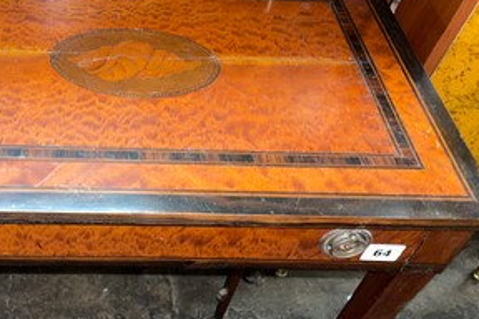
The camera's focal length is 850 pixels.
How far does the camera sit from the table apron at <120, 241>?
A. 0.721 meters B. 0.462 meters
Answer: A
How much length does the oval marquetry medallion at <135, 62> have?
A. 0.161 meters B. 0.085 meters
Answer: A
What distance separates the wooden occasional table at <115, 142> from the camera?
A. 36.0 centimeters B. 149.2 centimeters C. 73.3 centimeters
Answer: C
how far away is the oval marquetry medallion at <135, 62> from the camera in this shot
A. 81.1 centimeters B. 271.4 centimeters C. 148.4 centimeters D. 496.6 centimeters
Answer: A
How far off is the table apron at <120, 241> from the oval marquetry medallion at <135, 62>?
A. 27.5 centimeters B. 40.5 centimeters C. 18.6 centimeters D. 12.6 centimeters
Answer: C
